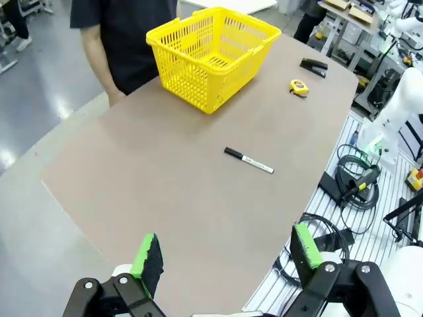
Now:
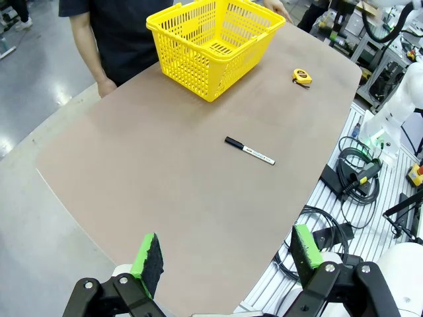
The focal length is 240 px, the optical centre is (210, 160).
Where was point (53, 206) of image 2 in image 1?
[56, 218]
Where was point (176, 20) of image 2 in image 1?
[175, 35]
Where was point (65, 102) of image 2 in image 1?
[67, 116]
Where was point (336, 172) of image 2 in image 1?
[335, 179]
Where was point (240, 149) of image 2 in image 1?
[240, 159]
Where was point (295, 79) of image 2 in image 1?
[292, 90]
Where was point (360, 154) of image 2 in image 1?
[359, 161]
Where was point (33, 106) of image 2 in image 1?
[35, 120]
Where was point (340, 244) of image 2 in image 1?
[341, 250]
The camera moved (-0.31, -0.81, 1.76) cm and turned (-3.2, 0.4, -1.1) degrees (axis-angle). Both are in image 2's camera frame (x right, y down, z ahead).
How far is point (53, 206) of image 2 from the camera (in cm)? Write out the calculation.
Match in image 1: (56, 218)
Lens distortion: too large to triangulate
Depth by eye ~ 127.7 cm
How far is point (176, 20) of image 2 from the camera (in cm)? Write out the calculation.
Match in image 1: (175, 35)
Lens distortion: too large to triangulate
Depth by eye ~ 59.9 cm
